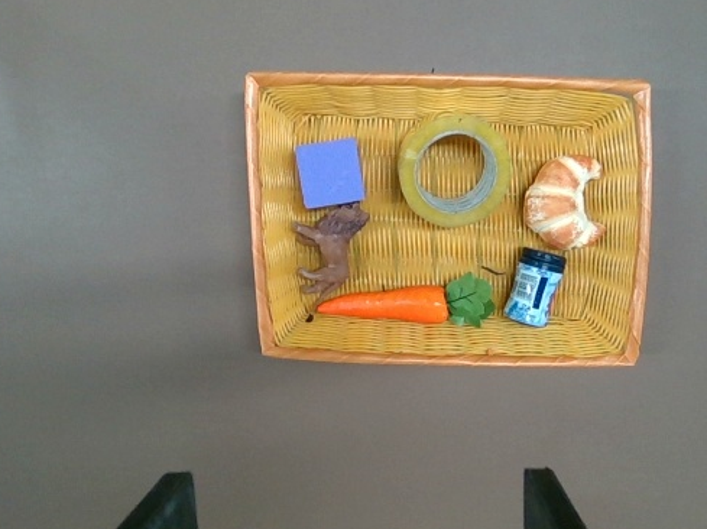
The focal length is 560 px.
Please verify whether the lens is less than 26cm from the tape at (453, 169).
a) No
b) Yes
a) No
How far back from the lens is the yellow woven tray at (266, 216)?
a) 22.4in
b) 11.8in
a) 22.4in
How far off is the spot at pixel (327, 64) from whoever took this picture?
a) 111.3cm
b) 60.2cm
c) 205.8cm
b) 60.2cm
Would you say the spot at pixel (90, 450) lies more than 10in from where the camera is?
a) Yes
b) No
a) Yes
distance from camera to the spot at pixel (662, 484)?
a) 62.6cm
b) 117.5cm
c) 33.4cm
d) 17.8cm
a) 62.6cm
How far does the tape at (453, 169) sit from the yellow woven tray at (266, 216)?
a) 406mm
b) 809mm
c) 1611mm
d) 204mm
d) 204mm
